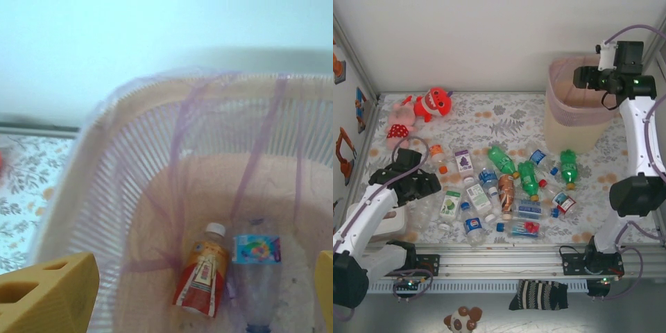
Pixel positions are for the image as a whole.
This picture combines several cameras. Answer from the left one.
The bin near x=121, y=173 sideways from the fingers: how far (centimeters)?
left: 7.2 centimeters
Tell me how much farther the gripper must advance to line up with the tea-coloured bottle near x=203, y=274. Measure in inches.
roughly 7.6 inches
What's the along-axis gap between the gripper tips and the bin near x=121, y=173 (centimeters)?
roughly 13.8 centimeters
